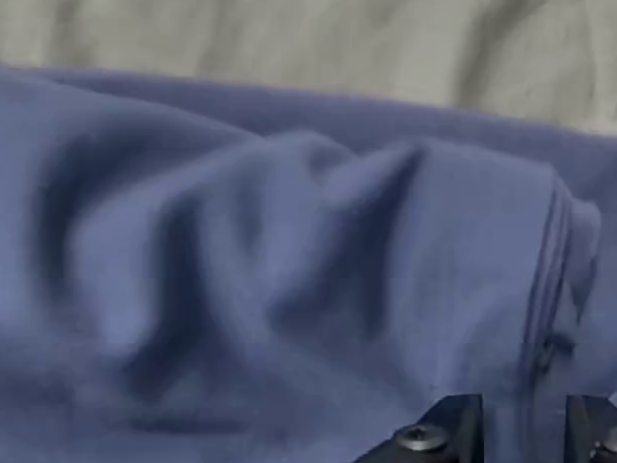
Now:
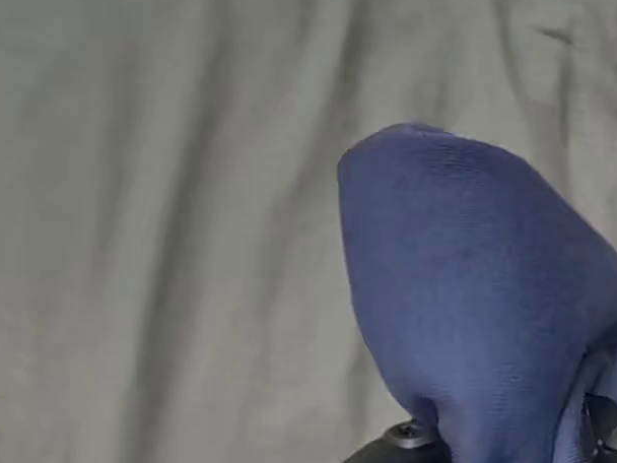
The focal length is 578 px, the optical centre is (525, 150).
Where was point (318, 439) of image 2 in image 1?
out of view
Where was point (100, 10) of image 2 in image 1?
out of view
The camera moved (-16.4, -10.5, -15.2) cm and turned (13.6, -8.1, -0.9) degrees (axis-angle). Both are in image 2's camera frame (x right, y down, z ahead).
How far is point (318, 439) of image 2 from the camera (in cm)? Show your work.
Same point in image 1: out of view, so can't triangulate
Depth by eye ≈ 19.2 cm
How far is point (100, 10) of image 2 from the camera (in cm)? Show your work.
Same point in image 1: out of view, so can't triangulate
Depth by eye ≈ 22.2 cm
